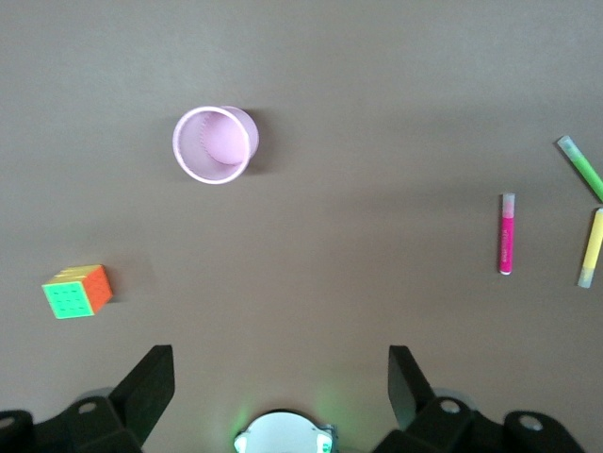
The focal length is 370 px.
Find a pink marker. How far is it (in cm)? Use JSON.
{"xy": [508, 235], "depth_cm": 55.5}
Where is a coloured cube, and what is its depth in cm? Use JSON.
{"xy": [78, 292], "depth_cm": 54.5}
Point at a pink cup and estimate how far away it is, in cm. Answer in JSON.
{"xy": [215, 143], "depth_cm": 51.7}
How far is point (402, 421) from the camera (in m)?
0.13
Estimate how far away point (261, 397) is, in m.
0.68
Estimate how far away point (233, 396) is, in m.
0.69
